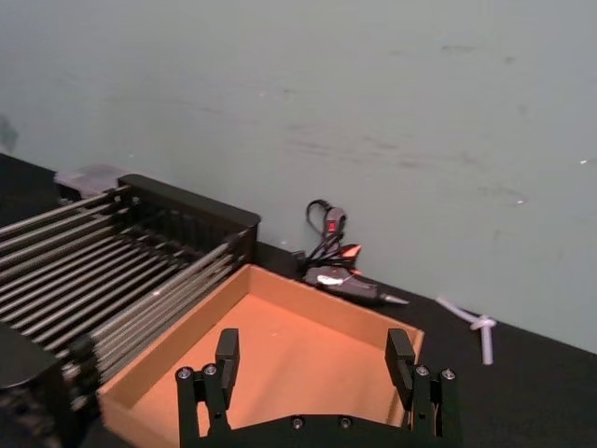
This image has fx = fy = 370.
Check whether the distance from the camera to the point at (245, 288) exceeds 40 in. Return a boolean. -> false
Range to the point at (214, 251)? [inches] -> 14 in, roughly.
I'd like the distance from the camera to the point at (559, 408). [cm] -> I'd estimate 34 cm.
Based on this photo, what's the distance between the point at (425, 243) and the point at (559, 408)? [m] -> About 0.20 m, straight-line.
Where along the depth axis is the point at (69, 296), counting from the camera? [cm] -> I'd say 38 cm.
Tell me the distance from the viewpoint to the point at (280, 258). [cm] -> Looks like 52 cm.
